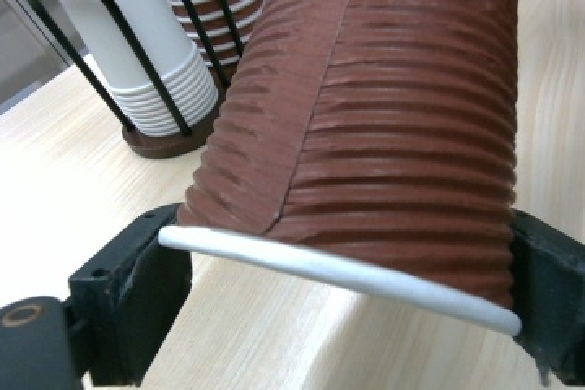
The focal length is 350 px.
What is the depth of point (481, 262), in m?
0.065
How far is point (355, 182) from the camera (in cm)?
6.1
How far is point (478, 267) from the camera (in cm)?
6.5
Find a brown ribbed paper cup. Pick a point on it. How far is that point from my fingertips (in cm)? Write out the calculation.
Where the fingertips would meet: at (330, 218), depth ~ 11.4 cm
Brown ribbed paper cup: at (359, 161), depth ~ 6.2 cm
Ahead = object depth - fingertip depth = 6.2 - 11.4 = -5.2 cm
Right of the fingertips ~ 0.1 cm
Down from the fingertips ~ -1.3 cm
Straight-line distance = sqrt(ahead**2 + right**2 + down**2) = sqrt((-5.2)**2 + 0.1**2 + (-1.3)**2) = 5.4 cm
